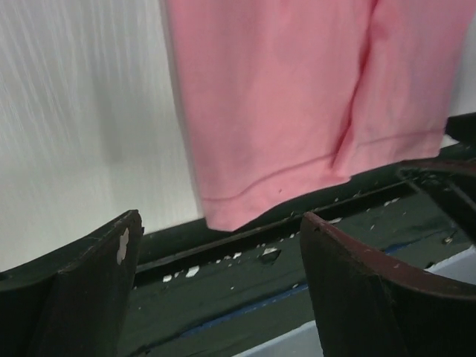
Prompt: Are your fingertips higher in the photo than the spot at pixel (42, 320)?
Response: yes

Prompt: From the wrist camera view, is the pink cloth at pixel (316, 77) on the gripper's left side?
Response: no

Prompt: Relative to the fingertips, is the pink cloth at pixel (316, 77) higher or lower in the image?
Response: higher

